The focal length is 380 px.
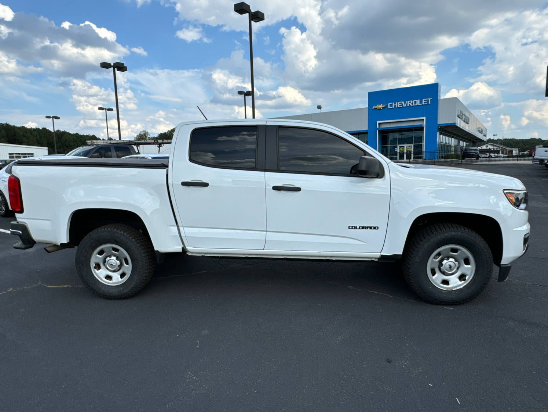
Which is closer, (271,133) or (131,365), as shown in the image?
(131,365)

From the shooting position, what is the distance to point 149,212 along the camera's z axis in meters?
4.03

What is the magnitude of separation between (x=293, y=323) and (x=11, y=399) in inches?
89.1

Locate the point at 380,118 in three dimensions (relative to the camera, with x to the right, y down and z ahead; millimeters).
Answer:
(12878, -10608, 46141)

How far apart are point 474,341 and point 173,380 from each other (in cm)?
253

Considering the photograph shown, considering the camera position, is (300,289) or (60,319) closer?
(60,319)

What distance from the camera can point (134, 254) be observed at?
4.12 m

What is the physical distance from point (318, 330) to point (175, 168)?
2.21 meters

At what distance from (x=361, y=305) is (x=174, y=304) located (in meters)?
2.03

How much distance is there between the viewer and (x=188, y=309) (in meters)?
3.96

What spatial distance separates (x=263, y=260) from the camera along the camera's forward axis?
5.84 metres

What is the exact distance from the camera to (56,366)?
291 cm

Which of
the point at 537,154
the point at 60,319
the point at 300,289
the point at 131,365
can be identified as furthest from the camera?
the point at 537,154

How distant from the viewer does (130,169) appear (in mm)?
4052

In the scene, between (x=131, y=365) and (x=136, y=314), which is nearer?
(x=131, y=365)

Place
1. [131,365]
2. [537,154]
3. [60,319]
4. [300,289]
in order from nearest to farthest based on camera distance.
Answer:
1. [131,365]
2. [60,319]
3. [300,289]
4. [537,154]

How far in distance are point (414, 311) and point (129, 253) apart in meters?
3.11

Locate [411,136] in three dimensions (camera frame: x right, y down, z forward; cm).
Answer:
(1632, -822, 4533)

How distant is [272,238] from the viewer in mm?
4044

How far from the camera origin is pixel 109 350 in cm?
314

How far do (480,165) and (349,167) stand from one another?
31.6 metres

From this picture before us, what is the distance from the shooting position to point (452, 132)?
52.9m

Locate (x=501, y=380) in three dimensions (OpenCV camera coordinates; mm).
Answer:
(1631, 1247, 2713)
